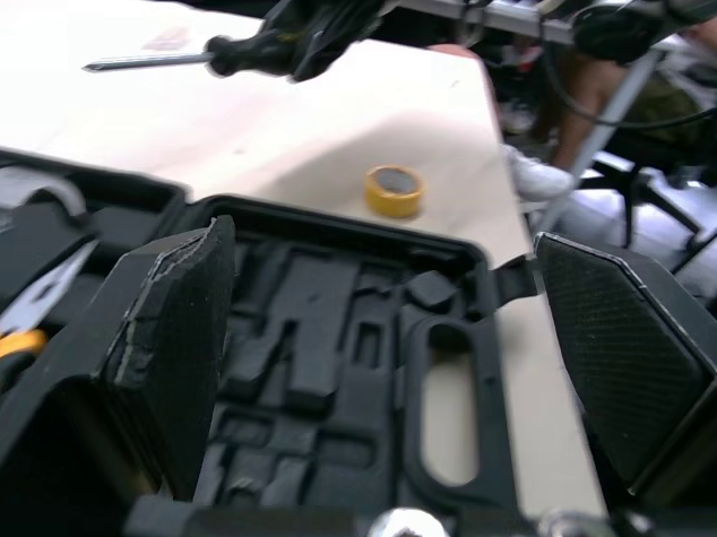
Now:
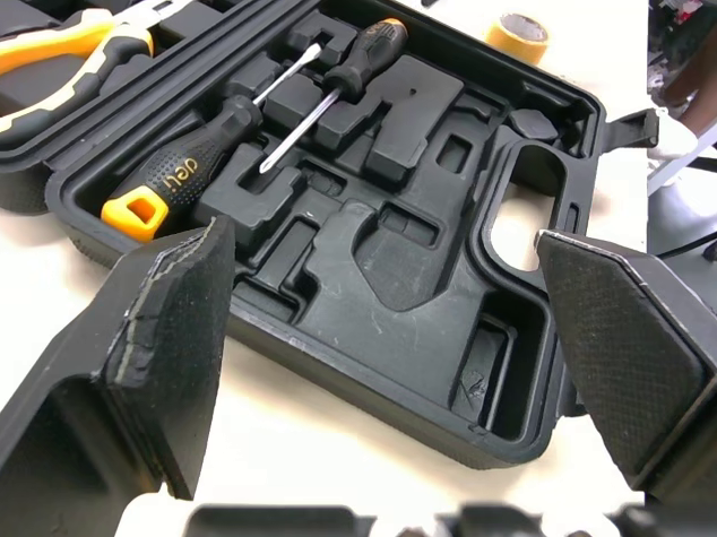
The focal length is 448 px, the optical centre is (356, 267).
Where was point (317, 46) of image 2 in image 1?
hidden
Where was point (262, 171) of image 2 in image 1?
hidden
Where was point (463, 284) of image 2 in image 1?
hidden
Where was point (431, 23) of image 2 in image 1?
[317, 215]
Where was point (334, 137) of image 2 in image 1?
[248, 385]
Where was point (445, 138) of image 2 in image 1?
[355, 331]
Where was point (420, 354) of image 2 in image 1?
out of view
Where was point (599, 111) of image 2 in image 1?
[485, 258]
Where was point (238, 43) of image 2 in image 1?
hidden
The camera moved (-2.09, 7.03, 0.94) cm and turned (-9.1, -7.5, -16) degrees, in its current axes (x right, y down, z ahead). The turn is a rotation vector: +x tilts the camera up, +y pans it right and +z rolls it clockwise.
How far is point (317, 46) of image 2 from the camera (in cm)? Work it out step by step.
Match in image 1: hidden, so can't triangulate
Depth by eye ≈ 25.0 cm
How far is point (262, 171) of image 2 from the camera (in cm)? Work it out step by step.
Match in image 1: hidden, so can't triangulate
Depth by eye ≈ 19.2 cm
